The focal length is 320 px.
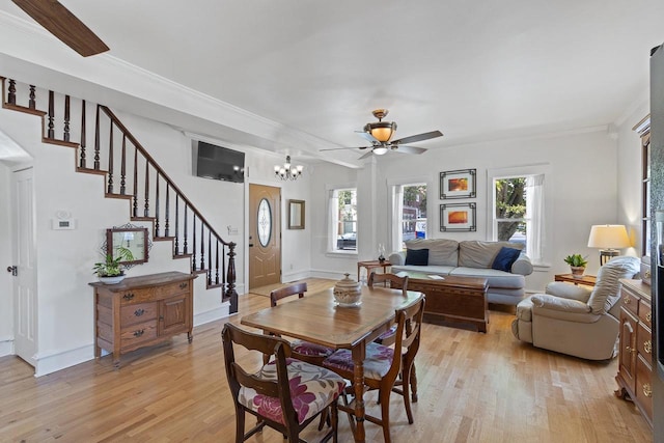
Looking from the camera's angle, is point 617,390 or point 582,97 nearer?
point 617,390

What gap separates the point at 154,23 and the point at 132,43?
1.24 feet

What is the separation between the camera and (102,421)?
2230mm

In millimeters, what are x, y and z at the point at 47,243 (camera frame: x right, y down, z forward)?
(-2634, 202, 2973)

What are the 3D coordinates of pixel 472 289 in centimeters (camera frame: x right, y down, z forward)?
(174, 85, 398)

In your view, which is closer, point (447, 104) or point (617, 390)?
point (617, 390)

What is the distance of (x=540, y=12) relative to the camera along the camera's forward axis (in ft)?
7.04

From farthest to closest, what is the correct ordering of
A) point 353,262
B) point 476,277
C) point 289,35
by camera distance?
point 353,262
point 476,277
point 289,35

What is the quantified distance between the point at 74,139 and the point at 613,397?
17.8 ft

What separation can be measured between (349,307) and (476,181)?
454 cm

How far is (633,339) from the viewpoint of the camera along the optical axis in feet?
7.39

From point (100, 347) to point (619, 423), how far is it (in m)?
4.40

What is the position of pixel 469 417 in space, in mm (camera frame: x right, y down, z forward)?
(956, 1363, 2234)

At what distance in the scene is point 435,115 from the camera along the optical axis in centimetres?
420

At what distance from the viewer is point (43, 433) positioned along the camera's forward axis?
2.11 metres

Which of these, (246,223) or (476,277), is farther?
(246,223)

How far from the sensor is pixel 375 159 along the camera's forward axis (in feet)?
21.9

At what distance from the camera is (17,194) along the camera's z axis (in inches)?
126

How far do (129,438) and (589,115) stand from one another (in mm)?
5905

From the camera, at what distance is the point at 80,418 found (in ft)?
7.44

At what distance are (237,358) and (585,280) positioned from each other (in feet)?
14.8

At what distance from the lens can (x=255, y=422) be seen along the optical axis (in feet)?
7.30

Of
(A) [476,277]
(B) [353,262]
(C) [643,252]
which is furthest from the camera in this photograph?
(B) [353,262]
